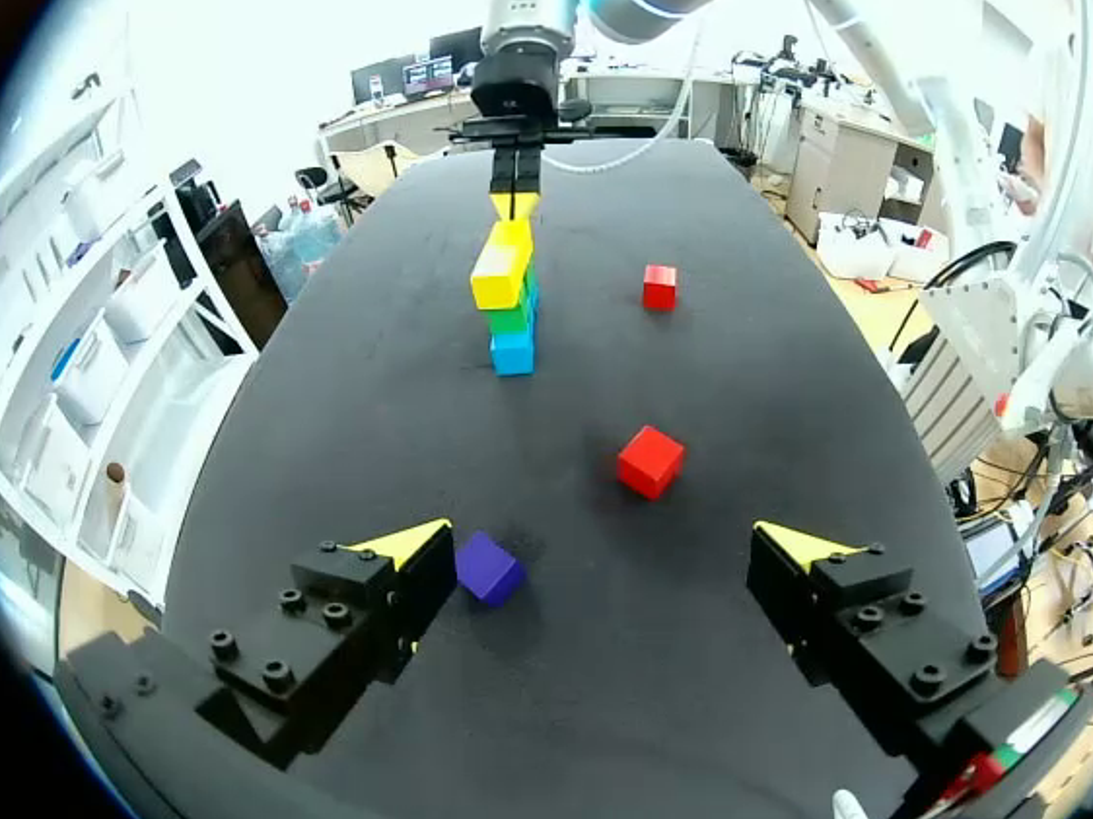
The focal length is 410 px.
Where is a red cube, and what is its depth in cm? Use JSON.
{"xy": [648, 465], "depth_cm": 24.6}
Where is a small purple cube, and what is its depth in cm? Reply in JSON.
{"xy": [489, 572], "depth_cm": 20.2}
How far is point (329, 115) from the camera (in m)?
2.094
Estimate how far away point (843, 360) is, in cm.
33.9
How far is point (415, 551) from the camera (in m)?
0.081
